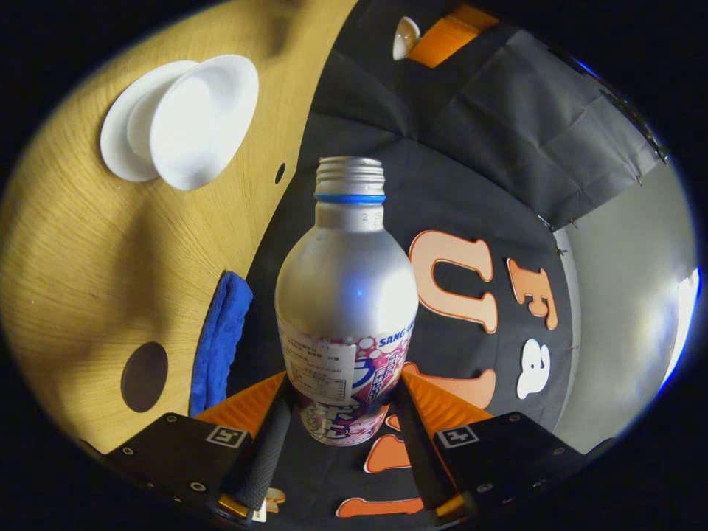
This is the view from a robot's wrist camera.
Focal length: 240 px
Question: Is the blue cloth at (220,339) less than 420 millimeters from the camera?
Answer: yep

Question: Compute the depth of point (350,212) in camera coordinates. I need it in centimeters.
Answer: 8.0 centimeters

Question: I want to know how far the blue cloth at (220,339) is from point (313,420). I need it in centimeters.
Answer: 26.6 centimeters

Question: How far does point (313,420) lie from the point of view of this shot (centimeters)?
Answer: 10.5 centimeters

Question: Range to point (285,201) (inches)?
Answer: 21.1 inches

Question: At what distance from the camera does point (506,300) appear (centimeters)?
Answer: 61.6 centimeters

